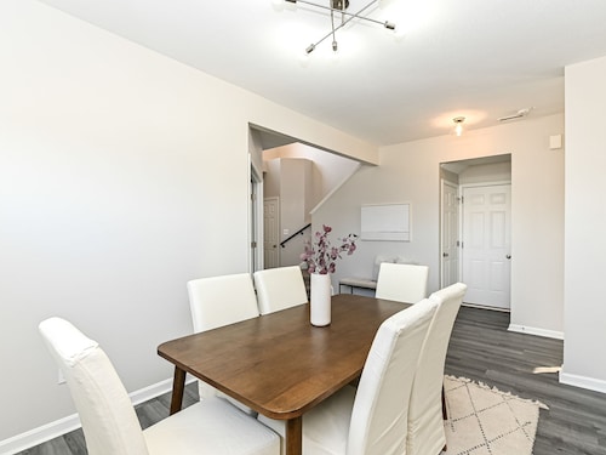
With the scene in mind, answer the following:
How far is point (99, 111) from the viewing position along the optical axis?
7.26 ft

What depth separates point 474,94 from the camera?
3.03 m

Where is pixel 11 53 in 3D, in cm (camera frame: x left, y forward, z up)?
(162, 190, 97)

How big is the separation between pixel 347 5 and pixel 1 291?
250 cm

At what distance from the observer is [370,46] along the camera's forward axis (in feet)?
7.46

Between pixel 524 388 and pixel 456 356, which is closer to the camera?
pixel 524 388

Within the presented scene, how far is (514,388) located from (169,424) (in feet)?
8.17

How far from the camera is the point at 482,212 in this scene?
15.8 ft

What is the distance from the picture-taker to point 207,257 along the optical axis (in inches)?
109

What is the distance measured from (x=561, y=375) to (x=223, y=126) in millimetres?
3547

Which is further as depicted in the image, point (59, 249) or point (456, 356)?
point (456, 356)

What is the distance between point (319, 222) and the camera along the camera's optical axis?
6.12m

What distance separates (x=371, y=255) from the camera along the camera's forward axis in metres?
5.29

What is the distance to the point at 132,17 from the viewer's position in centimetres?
209

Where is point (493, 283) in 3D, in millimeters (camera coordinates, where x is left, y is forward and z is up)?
(-2921, 4690, -848)

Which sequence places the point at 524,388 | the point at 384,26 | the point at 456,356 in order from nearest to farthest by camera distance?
the point at 384,26, the point at 524,388, the point at 456,356

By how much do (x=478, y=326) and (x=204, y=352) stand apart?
12.2 ft

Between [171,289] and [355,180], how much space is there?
3.76 metres

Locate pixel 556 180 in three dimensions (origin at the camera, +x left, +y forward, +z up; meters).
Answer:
(-3.00, 3.59, 0.56)

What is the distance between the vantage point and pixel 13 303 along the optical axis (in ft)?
6.26

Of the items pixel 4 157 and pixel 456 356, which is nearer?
pixel 4 157

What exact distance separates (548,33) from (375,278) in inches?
149

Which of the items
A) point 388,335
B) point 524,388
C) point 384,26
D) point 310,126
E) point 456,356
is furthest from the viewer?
point 310,126
